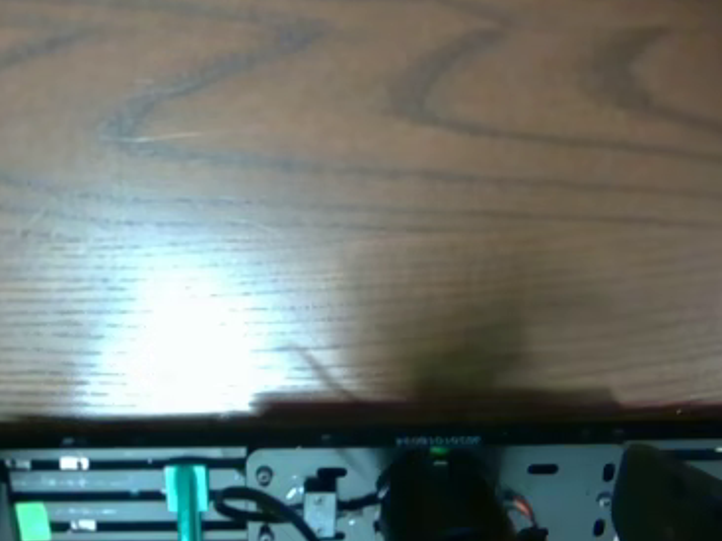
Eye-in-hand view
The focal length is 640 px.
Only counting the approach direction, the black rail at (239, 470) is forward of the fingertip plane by 19.4 centimeters.
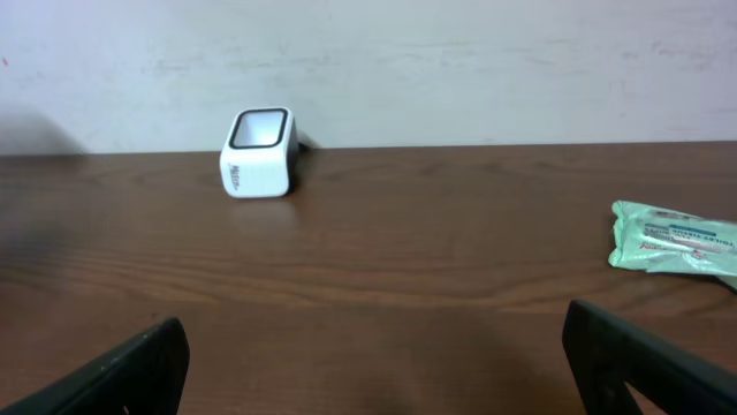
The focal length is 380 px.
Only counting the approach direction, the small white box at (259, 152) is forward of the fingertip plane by 37.5 centimeters.
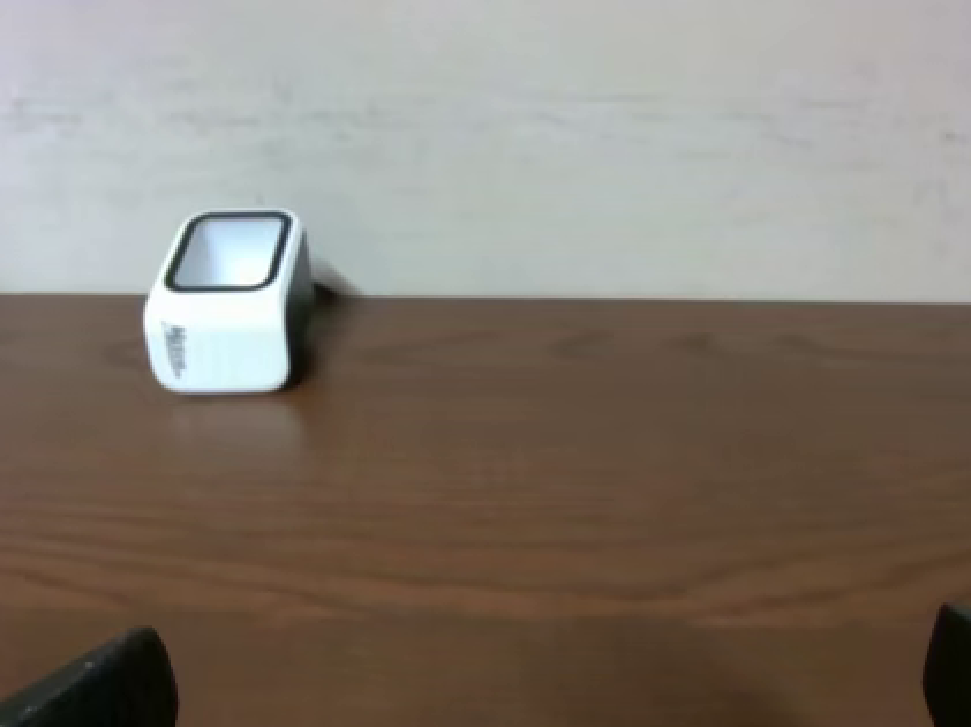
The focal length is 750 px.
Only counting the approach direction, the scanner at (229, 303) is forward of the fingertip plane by 36.8 centimeters.
